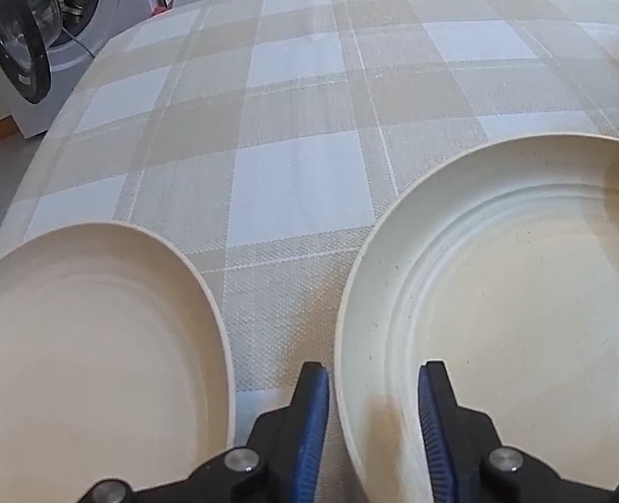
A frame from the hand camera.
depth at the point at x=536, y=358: 6 inches
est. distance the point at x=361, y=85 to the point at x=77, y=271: 8 inches
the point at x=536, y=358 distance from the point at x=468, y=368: 1 inch
